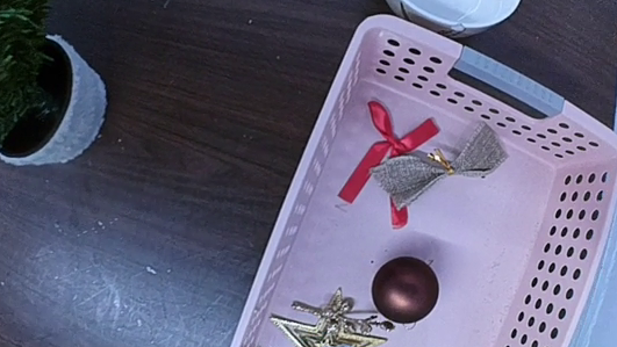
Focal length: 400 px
(1) Depth reading at the red bauble near x=406, y=288? A rough figure will do. Spell it out.
Solution: twenty-six centimetres
(2) The red bauble near x=406, y=288: how wide? A rough figure will do. Spell it out.
Solution: five centimetres
